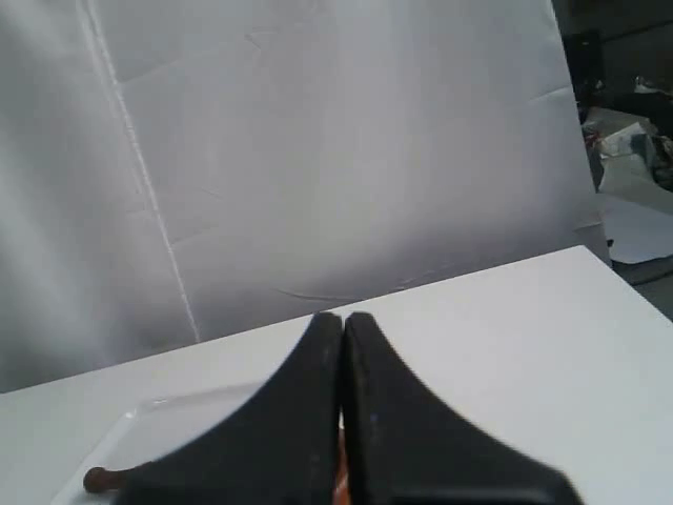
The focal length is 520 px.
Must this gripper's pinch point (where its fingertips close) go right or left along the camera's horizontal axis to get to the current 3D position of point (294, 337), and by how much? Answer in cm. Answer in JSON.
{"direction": "left", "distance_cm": 5.6}

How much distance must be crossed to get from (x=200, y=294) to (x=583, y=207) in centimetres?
60.4

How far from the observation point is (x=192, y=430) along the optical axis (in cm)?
57.4

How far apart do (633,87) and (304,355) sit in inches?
129.70

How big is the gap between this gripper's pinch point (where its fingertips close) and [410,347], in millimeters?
496

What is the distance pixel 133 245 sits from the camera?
827mm

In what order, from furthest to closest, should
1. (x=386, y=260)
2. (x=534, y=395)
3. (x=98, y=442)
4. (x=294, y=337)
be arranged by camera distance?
(x=386, y=260) > (x=294, y=337) > (x=98, y=442) > (x=534, y=395)

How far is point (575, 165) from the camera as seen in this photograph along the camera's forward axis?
73.4 cm

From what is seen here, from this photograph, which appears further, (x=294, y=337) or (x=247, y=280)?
(x=247, y=280)

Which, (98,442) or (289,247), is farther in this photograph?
(289,247)

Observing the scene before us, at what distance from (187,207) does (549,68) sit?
557 mm

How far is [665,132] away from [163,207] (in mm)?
2447

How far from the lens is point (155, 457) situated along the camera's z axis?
1.803 ft

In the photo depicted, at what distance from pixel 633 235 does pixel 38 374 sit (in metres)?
1.074

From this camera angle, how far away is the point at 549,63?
0.697 meters

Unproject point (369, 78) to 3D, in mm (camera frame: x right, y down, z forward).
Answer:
(48, -216, 730)

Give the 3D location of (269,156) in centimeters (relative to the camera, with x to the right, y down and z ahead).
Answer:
(-9.8, -11.3, 77.7)

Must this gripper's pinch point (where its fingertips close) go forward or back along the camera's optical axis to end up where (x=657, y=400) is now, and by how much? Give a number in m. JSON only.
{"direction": "forward", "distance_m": 0.303}

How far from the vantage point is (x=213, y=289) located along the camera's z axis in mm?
852

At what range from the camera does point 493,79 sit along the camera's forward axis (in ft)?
2.337

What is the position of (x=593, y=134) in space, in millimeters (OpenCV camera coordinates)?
(1263, -478, 2557)

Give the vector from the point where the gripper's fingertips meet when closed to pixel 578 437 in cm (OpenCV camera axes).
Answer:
(19.0, 12.8, 29.2)

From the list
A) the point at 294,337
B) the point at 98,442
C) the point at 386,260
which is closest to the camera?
the point at 98,442

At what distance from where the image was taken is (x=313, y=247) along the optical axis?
2.686ft

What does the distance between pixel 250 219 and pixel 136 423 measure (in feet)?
1.078

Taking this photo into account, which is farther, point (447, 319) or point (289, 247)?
point (289, 247)

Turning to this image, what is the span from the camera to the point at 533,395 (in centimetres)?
47.1
